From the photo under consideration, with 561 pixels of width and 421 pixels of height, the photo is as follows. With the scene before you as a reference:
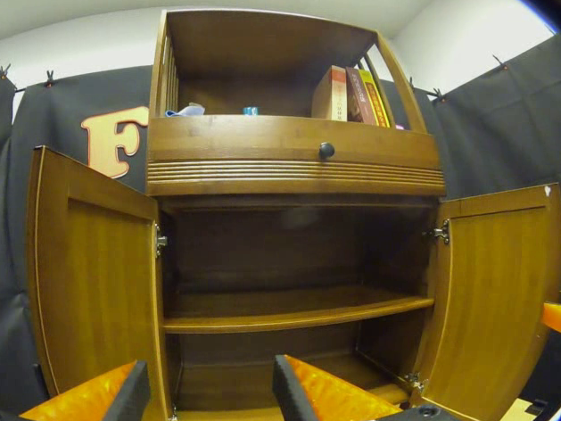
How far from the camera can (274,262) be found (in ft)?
2.570

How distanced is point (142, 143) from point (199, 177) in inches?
27.06

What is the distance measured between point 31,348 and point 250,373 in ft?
2.506

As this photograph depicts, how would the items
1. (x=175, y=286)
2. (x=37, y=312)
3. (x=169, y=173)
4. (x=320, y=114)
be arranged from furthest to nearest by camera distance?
1. (x=320, y=114)
2. (x=175, y=286)
3. (x=169, y=173)
4. (x=37, y=312)

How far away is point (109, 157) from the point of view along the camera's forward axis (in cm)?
91.0

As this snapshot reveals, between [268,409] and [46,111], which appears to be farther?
[46,111]

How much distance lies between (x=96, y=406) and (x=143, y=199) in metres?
0.321

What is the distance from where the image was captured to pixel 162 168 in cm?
42.4

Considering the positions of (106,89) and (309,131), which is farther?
(106,89)

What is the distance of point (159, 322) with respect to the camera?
1.240 feet

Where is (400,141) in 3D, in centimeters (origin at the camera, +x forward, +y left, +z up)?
(54.8, -25.9, 16.3)

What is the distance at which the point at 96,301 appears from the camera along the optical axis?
0.204 meters

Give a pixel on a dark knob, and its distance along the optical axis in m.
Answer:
(325, 151), 0.480 m

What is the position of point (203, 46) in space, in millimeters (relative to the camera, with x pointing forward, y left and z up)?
(746, 199, 595)

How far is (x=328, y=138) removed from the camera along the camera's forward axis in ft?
1.662

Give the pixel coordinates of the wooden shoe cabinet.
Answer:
(292, 167)

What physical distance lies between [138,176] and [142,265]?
0.700 metres

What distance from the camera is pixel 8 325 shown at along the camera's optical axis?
53.4 centimetres

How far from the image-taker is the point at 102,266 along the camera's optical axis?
22.3 centimetres
